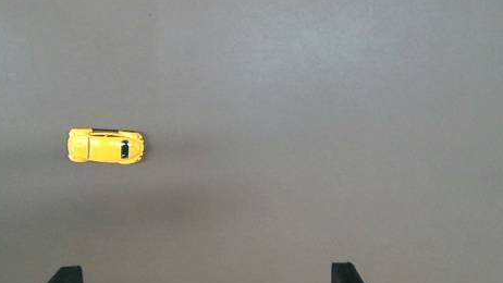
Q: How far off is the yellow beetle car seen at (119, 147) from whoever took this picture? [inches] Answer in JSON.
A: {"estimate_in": 22}
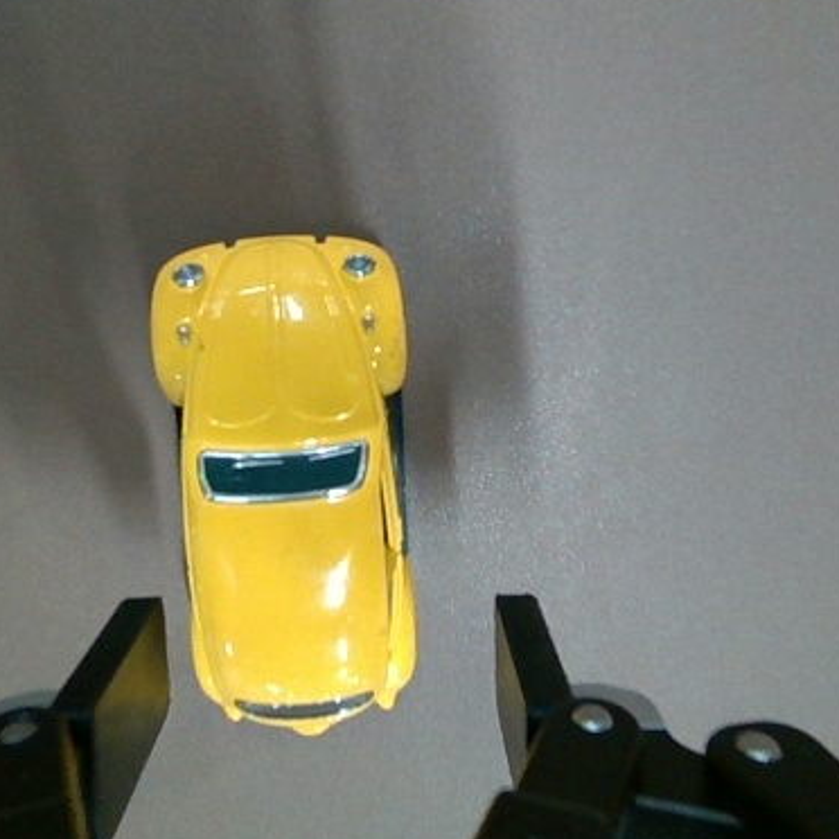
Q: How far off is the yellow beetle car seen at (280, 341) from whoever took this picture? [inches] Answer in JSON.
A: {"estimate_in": 6}
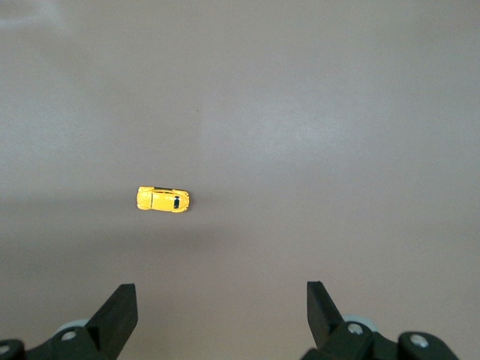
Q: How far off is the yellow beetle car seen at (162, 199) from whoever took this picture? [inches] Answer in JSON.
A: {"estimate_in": 22}
